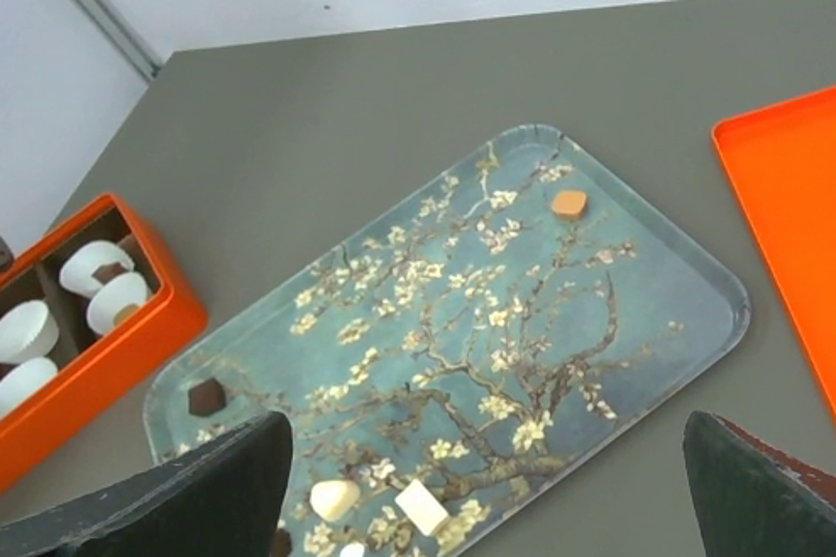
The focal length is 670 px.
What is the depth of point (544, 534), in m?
0.43
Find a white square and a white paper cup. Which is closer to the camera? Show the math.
White square: pixel (413, 501), depth ≈ 45.3 cm
White paper cup: pixel (22, 336), depth ≈ 65.8 cm
Compare the depths: 45.3 < 65.8
Answer: white square
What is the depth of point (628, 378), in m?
0.47
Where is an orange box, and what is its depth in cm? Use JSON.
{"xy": [102, 369], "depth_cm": 58.8}
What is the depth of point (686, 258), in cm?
50.7
